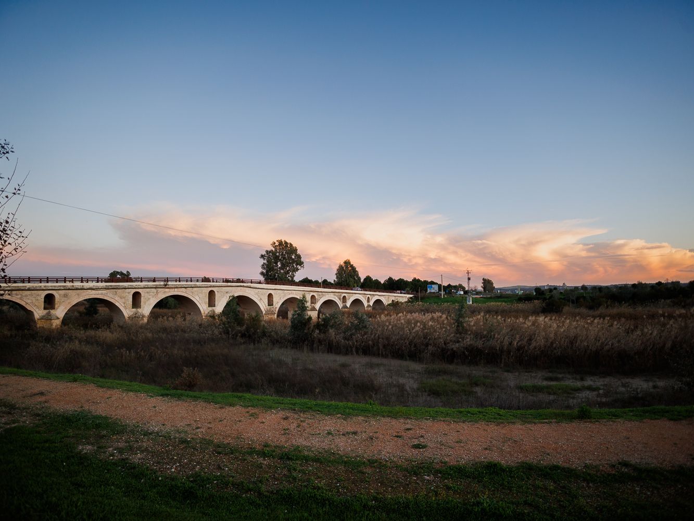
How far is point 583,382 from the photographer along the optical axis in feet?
42.9

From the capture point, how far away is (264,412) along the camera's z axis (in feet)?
26.0

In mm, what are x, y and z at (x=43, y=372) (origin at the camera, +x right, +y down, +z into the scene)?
(-9385, 3477, 12217)

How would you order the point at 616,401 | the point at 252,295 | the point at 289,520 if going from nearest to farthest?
the point at 289,520 → the point at 616,401 → the point at 252,295

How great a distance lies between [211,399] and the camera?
29.3 feet

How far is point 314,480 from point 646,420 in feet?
20.8

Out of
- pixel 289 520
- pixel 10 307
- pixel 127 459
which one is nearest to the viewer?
pixel 289 520

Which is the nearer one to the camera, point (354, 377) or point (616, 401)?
point (616, 401)

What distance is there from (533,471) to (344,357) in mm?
14089

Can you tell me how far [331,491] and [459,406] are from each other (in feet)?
20.0

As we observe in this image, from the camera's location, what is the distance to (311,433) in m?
6.68

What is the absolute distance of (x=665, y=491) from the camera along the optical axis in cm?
469

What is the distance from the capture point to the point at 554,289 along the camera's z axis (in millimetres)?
68516

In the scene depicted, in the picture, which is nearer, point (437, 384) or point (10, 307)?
point (437, 384)

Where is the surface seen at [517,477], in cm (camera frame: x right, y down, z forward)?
(219, 279, 504)

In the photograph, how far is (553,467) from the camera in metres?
5.24

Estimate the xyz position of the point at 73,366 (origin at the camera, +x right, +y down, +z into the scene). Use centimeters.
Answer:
(-1006, 392, 1451)

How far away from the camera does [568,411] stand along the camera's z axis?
804 cm

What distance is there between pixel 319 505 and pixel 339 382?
7.98m

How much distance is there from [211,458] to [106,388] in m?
5.86

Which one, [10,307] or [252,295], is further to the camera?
[252,295]

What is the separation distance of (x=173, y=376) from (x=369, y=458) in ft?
32.9

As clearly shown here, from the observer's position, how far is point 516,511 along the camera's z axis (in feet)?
14.1
